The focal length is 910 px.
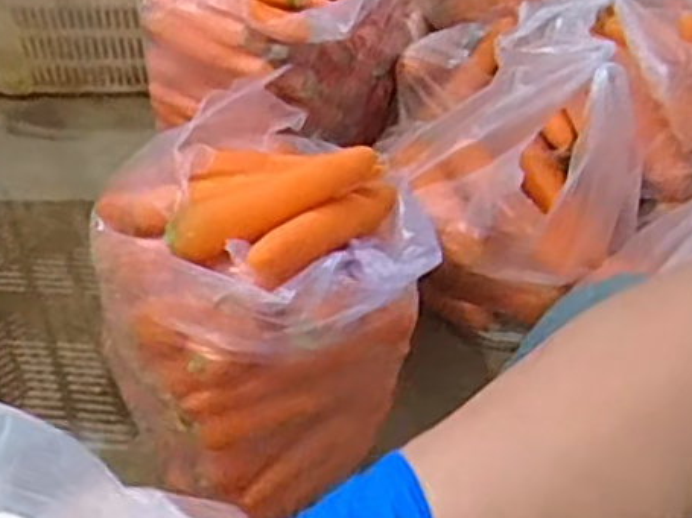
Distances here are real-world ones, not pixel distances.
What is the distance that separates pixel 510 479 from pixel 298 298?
302 millimetres

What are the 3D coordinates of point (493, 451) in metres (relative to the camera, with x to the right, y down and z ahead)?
(0.057, 0.074, 0.354)

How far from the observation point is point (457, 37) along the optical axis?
1.04 meters

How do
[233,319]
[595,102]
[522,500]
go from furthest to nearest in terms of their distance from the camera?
[595,102], [233,319], [522,500]

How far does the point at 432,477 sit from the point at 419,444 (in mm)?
19

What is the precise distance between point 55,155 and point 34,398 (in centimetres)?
37.4

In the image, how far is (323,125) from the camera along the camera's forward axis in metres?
0.95

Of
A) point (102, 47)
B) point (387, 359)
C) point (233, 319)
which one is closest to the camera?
point (233, 319)

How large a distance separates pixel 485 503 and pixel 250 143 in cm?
51.6

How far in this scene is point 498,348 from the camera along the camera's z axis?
36.54 inches

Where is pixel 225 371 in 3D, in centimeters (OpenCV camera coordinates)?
(-8.6, 8.0, 65.8)

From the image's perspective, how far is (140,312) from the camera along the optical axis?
2.153 ft

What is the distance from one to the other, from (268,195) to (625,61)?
1.229ft

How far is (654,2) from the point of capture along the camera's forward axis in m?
0.89

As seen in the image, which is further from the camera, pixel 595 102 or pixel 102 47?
pixel 102 47

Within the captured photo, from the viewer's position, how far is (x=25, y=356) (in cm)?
91.5

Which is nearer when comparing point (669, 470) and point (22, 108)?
point (669, 470)

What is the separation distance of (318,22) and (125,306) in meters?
0.34

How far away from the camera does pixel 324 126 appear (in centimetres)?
95.3

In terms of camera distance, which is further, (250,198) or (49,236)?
(49,236)

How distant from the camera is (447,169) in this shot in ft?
2.90

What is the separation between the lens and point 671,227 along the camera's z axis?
84.9 centimetres

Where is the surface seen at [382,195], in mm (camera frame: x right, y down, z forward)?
(30, -53, 748)
